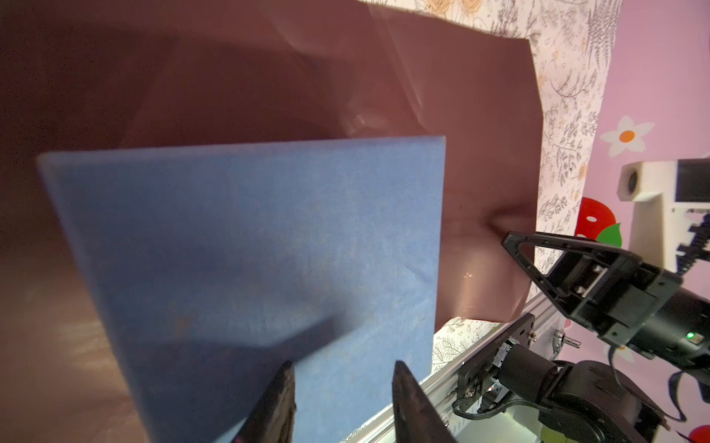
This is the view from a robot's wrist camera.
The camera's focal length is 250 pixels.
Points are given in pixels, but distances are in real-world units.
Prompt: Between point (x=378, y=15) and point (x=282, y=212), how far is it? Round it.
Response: 16 centimetres

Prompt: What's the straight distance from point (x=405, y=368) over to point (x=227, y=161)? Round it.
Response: 8 centimetres

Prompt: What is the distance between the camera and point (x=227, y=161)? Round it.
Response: 7 centimetres

